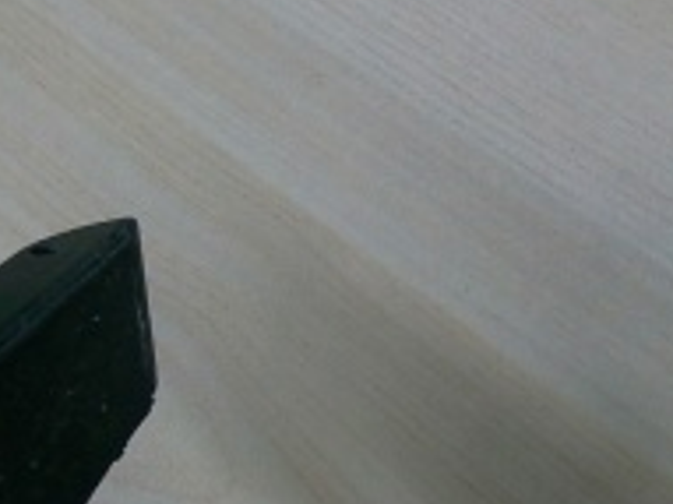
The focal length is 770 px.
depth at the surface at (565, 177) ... 14 cm.
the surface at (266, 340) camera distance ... 15 cm.
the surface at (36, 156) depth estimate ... 16 cm.
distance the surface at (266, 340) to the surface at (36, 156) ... 6 cm.
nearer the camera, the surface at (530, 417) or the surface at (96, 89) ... The surface at (530, 417).
